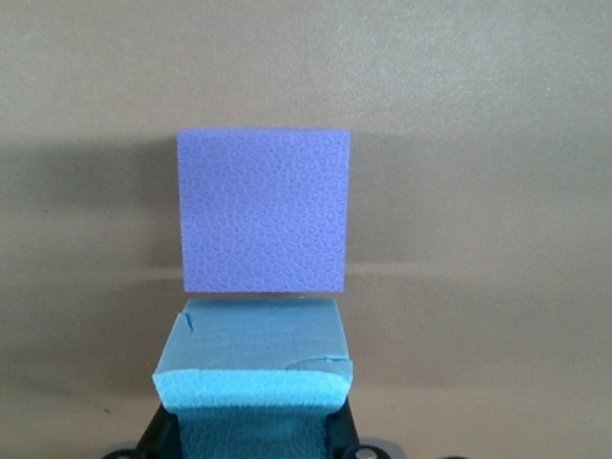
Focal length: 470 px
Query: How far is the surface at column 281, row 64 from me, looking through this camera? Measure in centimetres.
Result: About 21.3 centimetres from the camera.
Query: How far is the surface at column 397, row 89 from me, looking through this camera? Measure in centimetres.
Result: About 21.8 centimetres from the camera.
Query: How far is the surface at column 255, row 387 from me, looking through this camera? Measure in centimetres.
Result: About 13.4 centimetres from the camera.
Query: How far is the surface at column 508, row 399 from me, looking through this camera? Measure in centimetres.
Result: About 26.0 centimetres from the camera.
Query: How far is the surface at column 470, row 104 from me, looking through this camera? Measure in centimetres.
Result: About 22.2 centimetres from the camera.
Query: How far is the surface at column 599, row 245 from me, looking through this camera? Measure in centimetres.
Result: About 24.1 centimetres from the camera.
